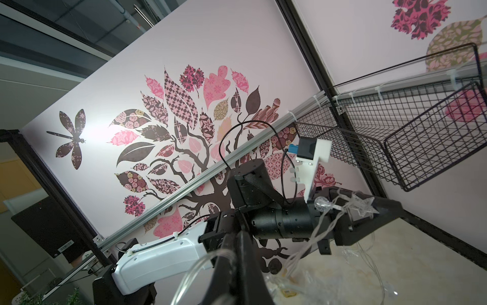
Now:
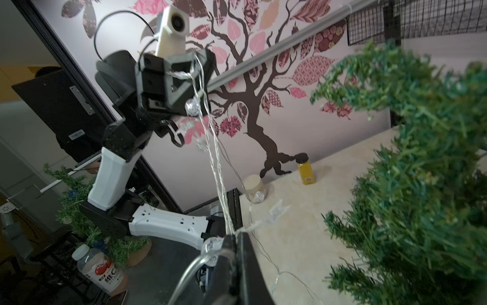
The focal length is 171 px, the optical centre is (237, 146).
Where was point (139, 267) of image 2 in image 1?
out of view
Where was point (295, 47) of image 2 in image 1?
[254, 150]
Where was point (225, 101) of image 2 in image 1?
[196, 203]
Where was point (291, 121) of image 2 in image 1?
hidden
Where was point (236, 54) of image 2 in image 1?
[200, 163]
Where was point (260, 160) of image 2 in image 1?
hidden
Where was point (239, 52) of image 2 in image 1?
[202, 161]
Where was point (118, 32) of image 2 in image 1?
[99, 161]
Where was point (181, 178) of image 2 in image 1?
[161, 283]
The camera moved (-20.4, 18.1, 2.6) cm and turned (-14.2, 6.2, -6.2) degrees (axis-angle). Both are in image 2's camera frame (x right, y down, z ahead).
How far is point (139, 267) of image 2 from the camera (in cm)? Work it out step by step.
In image 1: out of view, so can't triangulate
Depth by eye ~ 63.8 cm
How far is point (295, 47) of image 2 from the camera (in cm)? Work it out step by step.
In image 1: (254, 150)
Lens distortion: small, but non-square pixels can throw off triangulation
Depth by eye ~ 60.2 cm
